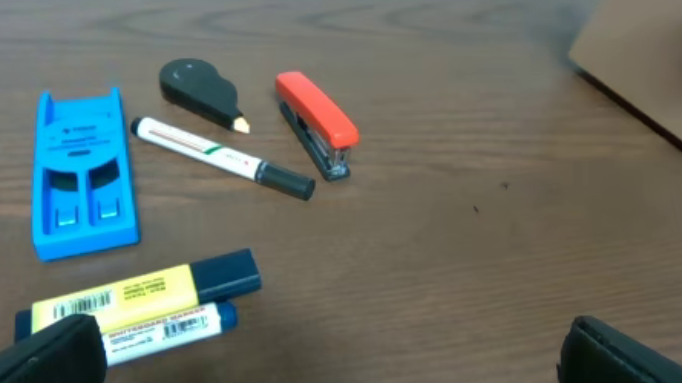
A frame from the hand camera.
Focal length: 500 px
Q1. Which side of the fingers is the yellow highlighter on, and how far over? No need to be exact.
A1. Should be 96 mm left.

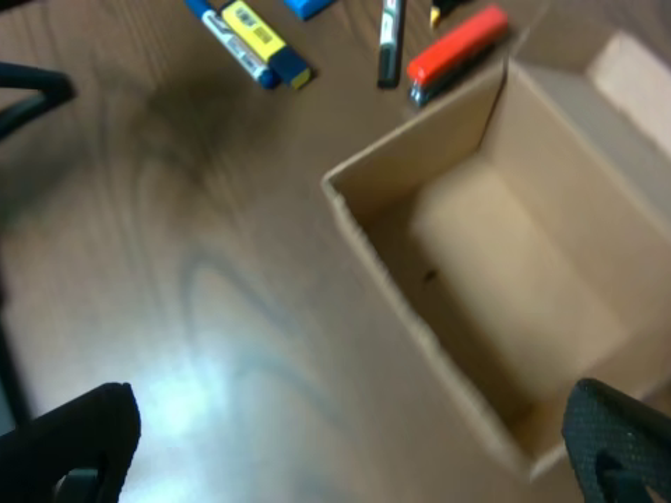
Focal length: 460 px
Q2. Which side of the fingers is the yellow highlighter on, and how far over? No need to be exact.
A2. Should be 78 mm left.

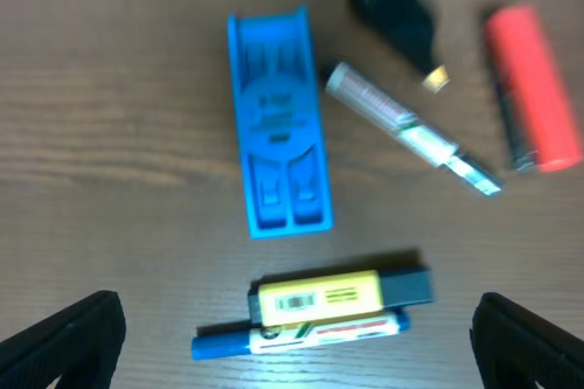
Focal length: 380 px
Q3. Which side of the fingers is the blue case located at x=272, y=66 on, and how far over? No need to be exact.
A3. Should be 14 mm left.

